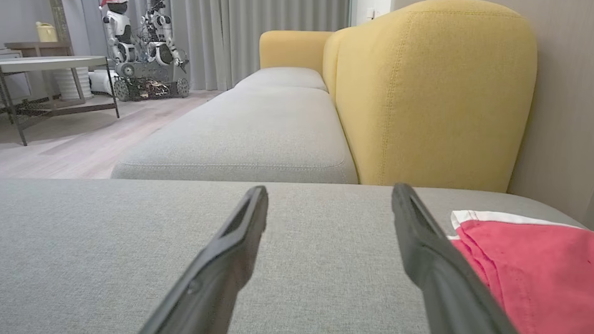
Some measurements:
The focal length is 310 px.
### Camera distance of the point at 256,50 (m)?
Approx. 3.632 m

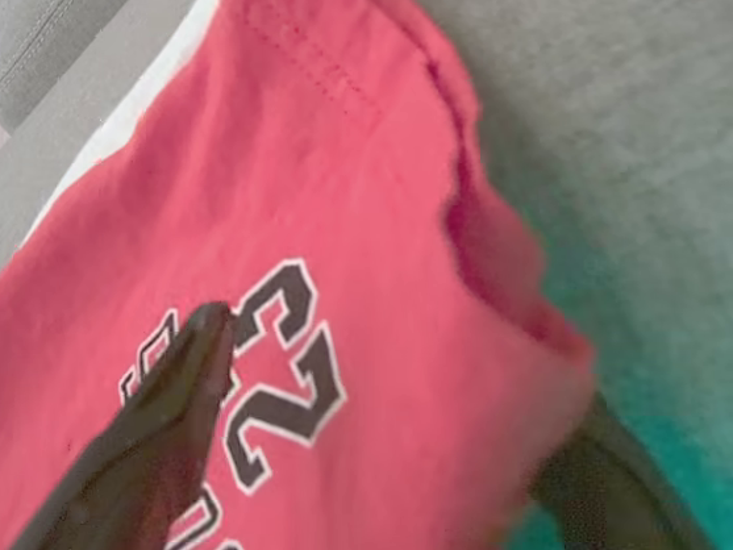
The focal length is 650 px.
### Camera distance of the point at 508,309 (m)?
Approx. 0.084 m

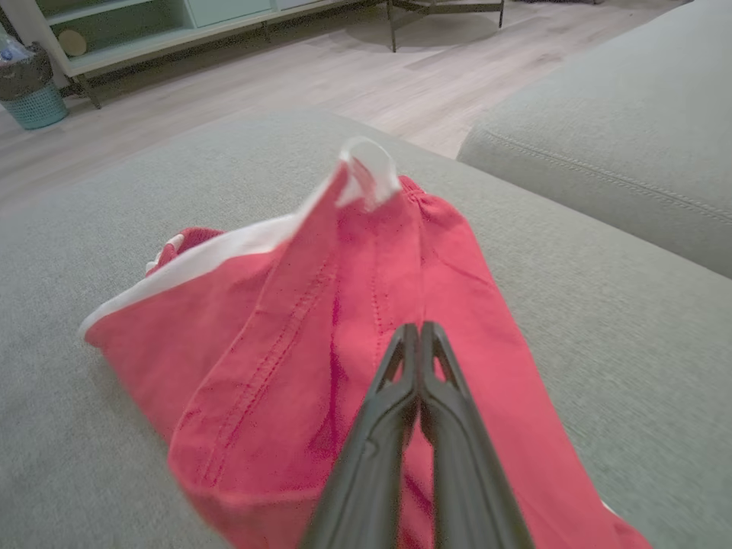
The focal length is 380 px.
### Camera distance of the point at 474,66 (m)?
Approx. 1.661 m

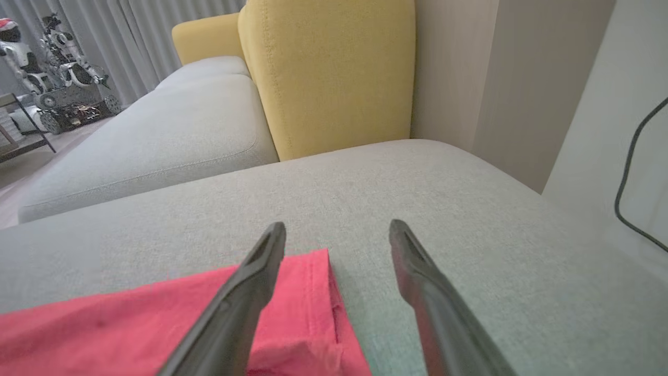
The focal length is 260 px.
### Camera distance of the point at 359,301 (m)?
Approx. 0.190 m

